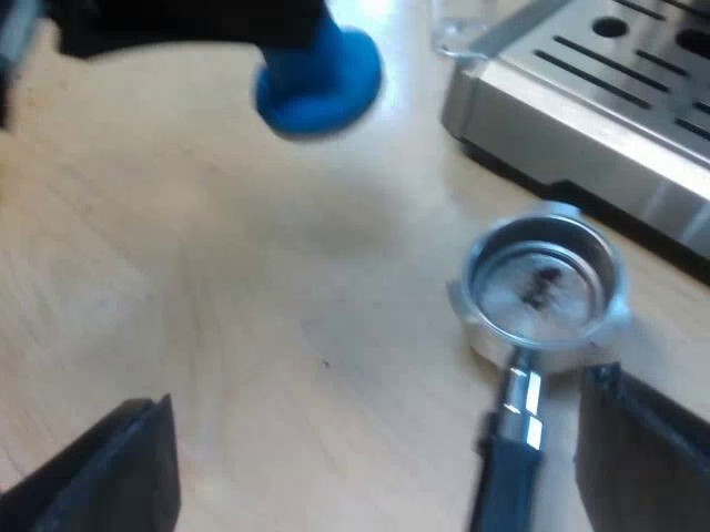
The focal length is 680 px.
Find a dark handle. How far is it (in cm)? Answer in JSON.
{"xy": [504, 499], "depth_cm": 23.6}
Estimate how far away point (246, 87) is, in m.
0.44
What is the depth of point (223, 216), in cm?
37.0
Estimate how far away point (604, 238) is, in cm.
25.6
